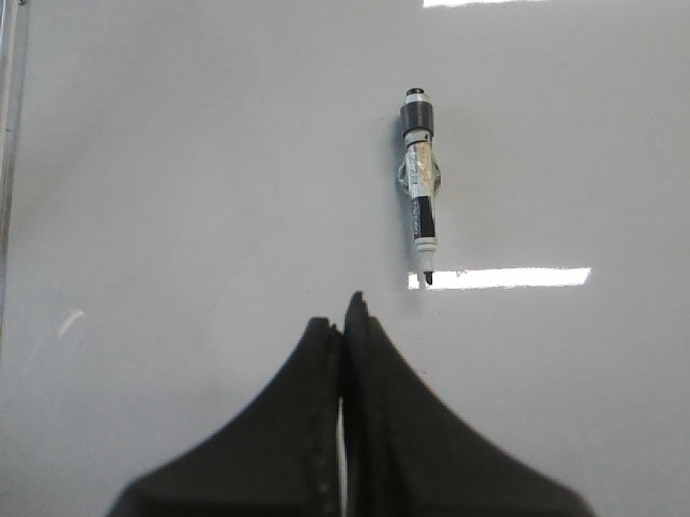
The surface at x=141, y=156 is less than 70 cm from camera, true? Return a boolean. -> true
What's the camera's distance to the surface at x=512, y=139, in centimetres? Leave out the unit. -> 37.9
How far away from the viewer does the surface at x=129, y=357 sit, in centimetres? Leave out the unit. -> 36.9
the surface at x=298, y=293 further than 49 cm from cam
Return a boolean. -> false
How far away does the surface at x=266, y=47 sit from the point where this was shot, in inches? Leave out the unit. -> 16.0
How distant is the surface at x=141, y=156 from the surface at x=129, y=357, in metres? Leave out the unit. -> 0.145
